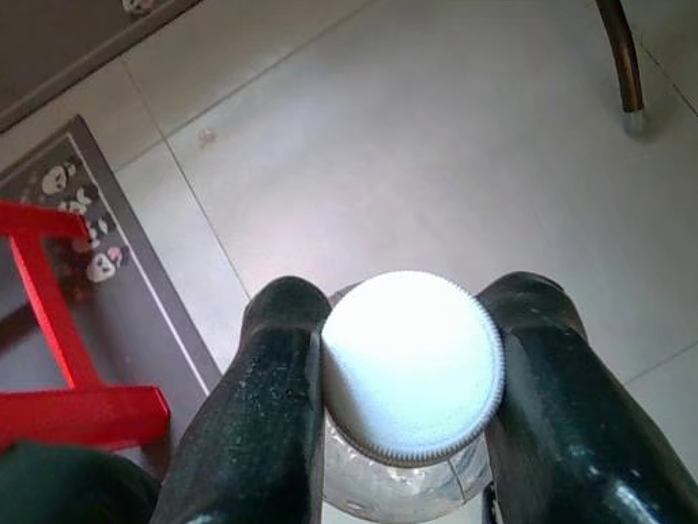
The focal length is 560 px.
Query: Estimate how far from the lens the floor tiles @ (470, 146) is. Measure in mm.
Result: 688 mm.
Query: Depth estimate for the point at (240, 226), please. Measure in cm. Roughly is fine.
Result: 74 cm.
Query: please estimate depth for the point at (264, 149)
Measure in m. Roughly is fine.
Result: 0.75 m.
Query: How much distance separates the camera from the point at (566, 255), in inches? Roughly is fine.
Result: 25 in.
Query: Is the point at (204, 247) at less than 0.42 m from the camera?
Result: Nope.
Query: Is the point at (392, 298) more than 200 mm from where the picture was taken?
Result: Nope.
